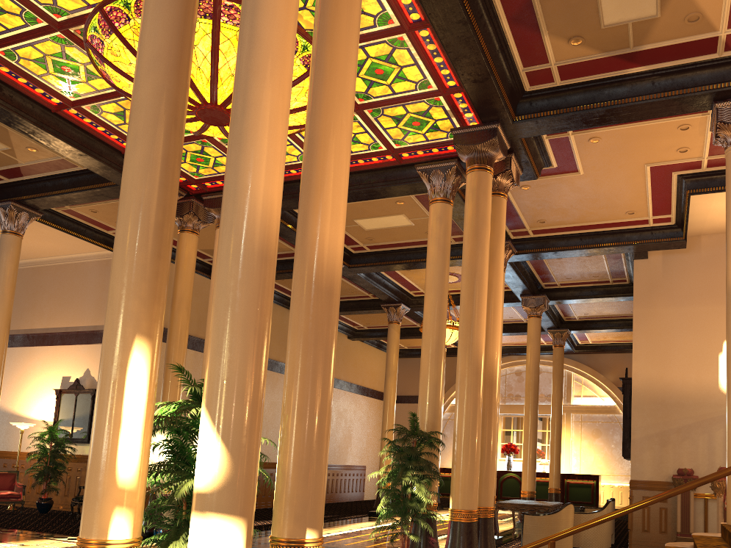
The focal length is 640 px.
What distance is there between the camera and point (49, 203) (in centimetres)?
1256

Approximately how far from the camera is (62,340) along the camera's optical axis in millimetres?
16459

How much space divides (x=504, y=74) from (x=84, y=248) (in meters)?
12.1

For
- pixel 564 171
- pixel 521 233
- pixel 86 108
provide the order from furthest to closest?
pixel 521 233
pixel 564 171
pixel 86 108

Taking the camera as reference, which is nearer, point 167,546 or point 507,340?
point 167,546

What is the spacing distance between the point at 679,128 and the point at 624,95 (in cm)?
150

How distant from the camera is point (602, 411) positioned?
74.6ft

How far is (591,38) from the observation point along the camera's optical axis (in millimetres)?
7456

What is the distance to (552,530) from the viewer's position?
33.5 ft

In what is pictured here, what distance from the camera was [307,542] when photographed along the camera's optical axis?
406 cm

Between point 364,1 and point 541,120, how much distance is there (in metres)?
2.74

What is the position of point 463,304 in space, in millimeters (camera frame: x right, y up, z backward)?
(1277, -388, -8252)

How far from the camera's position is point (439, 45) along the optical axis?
774cm

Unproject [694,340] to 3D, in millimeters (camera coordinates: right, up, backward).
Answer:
(6557, -1274, -12241)

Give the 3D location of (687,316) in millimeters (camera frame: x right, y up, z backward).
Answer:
(6461, -821, -12437)

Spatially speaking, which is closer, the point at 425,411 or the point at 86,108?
the point at 425,411

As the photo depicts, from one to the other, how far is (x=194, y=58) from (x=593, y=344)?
19107 millimetres

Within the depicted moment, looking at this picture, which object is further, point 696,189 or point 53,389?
point 53,389

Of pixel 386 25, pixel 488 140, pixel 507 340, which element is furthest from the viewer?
pixel 507 340

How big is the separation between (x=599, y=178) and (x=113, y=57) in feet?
23.5

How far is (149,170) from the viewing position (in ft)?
14.3

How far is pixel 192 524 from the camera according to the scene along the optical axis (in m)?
3.45

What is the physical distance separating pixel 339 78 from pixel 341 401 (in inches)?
733
